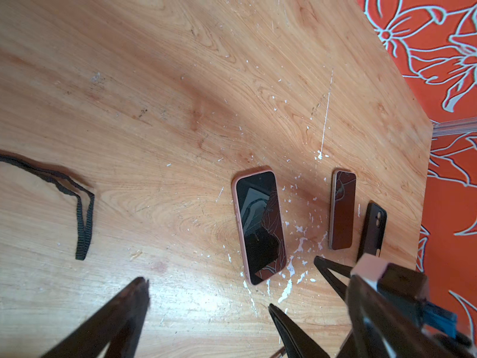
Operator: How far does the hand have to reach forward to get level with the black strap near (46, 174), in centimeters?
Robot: In the gripper's forward direction, the gap from the tips to the black strap near (46, 174) measures 9.8 centimeters.
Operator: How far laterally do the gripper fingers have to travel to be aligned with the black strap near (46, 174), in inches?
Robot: Centering the tool tip on the black strap near (46, 174) calls for a sideways translation of 7.0 inches to the left.
